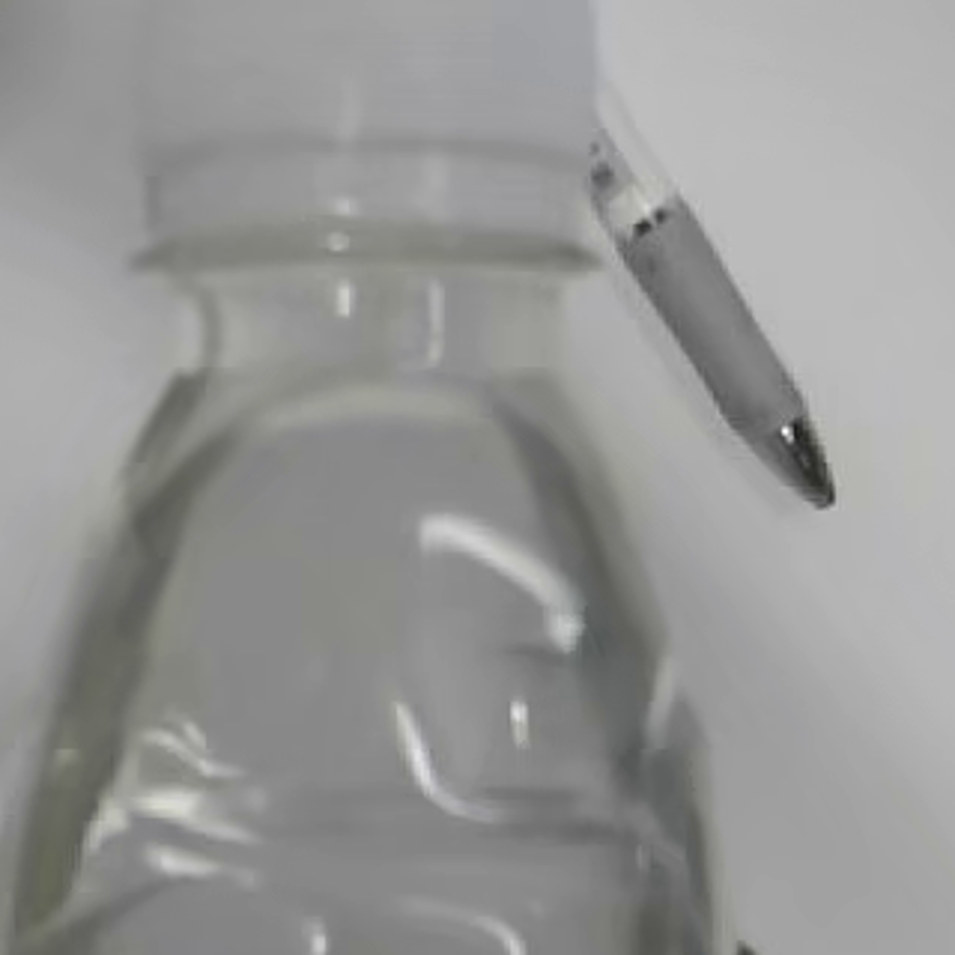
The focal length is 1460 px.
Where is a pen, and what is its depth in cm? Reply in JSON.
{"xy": [655, 231], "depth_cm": 22.4}
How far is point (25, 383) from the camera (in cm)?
22.4
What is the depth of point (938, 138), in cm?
23.5
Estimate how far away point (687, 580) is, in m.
0.24
